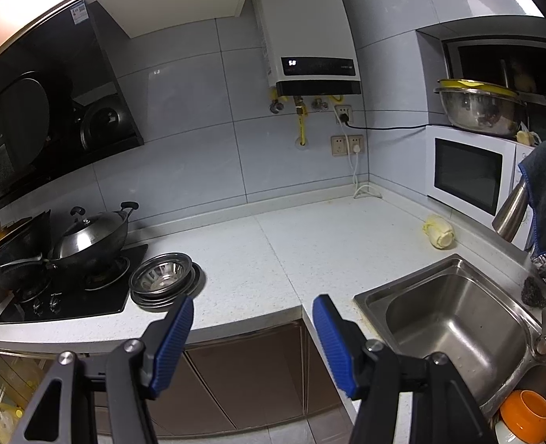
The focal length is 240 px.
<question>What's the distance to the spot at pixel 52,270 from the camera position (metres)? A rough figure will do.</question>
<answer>0.69 m</answer>
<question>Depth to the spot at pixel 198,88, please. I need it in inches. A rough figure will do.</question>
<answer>30 in</answer>
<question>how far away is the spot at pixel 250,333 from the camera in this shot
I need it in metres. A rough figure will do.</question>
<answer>0.48 m</answer>
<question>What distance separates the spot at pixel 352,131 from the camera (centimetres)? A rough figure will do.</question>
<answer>95 cm</answer>
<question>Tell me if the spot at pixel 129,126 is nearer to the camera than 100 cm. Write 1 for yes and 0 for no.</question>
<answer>1</answer>
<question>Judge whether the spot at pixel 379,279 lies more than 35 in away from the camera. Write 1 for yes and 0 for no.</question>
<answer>0</answer>
